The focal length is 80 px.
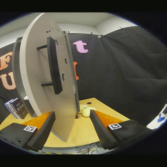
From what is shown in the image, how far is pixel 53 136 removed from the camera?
35.2 cm

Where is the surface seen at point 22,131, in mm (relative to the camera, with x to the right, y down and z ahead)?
(-65, 62, 45)

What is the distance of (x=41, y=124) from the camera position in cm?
8.2

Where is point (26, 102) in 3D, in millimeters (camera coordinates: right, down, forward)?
(-426, 164, 442)

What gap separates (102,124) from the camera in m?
0.089

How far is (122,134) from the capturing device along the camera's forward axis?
0.056 meters

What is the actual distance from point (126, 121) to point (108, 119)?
32 mm

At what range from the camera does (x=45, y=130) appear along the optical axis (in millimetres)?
76

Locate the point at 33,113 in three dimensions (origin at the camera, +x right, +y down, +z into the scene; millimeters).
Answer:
(-425, 299, 512)

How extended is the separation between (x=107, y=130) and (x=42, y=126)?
8.7 centimetres

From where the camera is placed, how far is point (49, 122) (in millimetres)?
101

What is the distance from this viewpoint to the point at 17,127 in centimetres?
4.9

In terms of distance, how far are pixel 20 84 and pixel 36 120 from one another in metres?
0.484

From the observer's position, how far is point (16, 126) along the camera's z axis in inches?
1.98

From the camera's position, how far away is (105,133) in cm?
6.6
